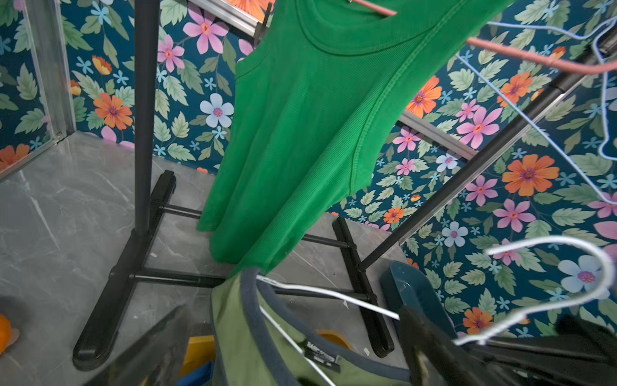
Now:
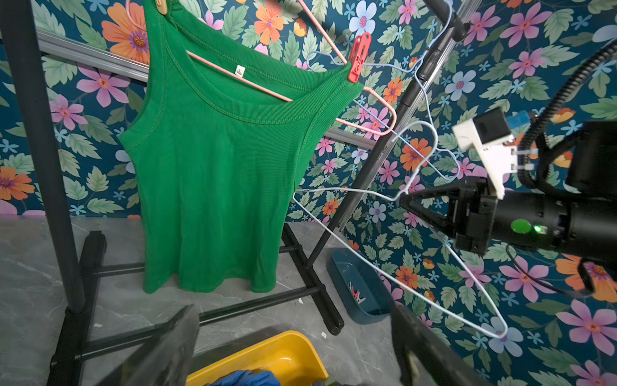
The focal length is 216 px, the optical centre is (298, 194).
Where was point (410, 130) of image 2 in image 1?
[527, 143]
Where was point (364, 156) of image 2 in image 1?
[453, 165]
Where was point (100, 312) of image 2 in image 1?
[157, 243]
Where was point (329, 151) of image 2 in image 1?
[410, 148]
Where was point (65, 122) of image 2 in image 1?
[167, 63]
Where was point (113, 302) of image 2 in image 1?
[170, 239]
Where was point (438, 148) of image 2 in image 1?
[569, 171]
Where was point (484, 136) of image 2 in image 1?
moved
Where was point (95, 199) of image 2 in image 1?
[175, 144]
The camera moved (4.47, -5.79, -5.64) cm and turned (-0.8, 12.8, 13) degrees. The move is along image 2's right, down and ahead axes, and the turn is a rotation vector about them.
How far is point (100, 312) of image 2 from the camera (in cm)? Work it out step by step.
Same point in image 1: (157, 243)
Lens distortion: small, but non-square pixels can throw off triangulation
Depth ≈ 43.3 cm
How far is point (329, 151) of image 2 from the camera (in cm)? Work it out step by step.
Same point in image 1: (410, 148)
Lens distortion: small
Corrected for the turn = (410, 148) rotated by (0.8, -12.8, -13) degrees = (343, 131)
Parallax in y = 131 - 151 = -20 px
Pixels from centre = 131 - 194 = -63 px
Depth = (focal length · move down - pixels from centre · move ahead) / parallax = (216 · (-5.79) - (-63) · (-5.64)) / (-20) = (-1250.64 - 355.32) / (-20) = -1605.96 / (-20) = 80.3 cm
